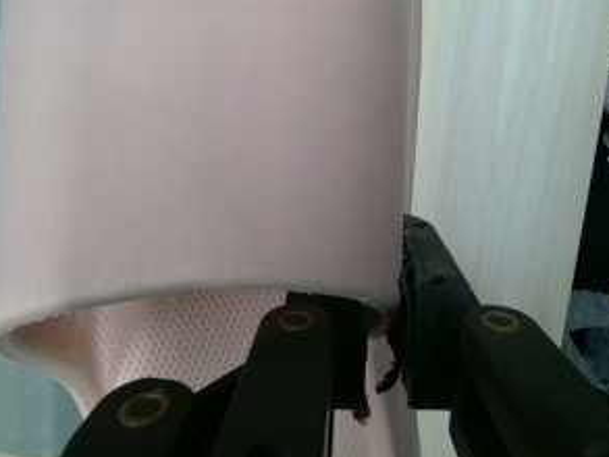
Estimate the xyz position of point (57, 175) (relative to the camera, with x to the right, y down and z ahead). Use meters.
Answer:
(-0.043, -0.009, 0.082)

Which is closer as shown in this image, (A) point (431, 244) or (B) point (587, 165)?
(A) point (431, 244)

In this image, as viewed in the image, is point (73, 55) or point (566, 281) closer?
point (73, 55)

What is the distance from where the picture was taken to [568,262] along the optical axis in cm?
32.2

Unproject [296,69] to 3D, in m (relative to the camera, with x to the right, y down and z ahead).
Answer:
(-0.001, -0.028, 0.081)

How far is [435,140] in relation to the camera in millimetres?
327

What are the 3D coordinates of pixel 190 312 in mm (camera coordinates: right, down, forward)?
(-40, 30, 161)

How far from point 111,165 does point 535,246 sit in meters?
0.320

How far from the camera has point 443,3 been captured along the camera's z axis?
1.031ft

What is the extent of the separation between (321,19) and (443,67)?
268mm

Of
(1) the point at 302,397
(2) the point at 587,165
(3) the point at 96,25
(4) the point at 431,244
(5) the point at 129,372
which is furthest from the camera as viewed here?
(2) the point at 587,165

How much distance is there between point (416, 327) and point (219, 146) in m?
0.048

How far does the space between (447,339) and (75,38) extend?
8.7cm

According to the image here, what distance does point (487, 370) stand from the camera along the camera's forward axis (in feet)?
0.215

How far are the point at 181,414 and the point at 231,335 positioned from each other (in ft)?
0.338

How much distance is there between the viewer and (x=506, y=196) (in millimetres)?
324

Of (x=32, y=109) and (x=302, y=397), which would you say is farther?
(x=32, y=109)

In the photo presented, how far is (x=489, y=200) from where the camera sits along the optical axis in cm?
32.6

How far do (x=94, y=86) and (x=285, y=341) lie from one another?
2.20 inches

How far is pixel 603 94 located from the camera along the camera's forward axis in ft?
0.995

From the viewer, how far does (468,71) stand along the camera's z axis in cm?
31.7

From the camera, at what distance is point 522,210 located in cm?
32.3

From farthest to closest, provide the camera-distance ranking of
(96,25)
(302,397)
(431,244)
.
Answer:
(431,244) → (96,25) → (302,397)
